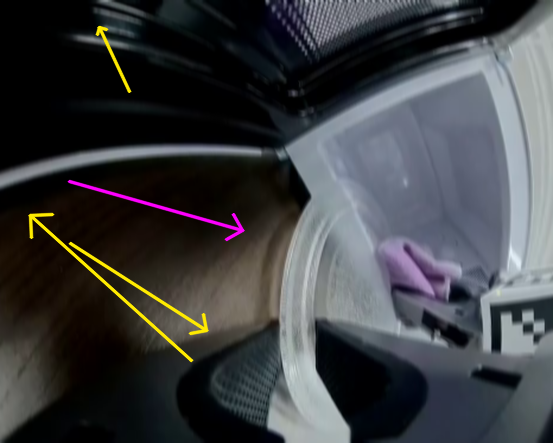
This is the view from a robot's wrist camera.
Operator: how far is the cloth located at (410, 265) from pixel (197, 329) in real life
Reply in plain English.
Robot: The cloth located at (410, 265) lies at a distance from pixel (197, 329) of about 205mm.
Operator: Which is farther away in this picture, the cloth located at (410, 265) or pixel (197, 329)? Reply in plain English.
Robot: For the cloth located at (410, 265) versus pixel (197, 329), the deeper object is the cloth located at (410, 265).
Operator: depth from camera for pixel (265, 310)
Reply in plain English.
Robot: The camera is separated from pixel (265, 310) by 109mm.
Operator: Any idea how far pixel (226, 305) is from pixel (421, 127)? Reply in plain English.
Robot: Pixel (226, 305) and pixel (421, 127) sit about 442mm from each other.
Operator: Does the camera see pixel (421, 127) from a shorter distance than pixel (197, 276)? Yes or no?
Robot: no
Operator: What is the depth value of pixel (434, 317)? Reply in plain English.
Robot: In camera coordinates, pixel (434, 317) has a depth of 121mm.
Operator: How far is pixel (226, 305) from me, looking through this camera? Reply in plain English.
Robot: Measured from the camera, pixel (226, 305) is 89mm away.
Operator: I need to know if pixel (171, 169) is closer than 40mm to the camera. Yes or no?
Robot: no
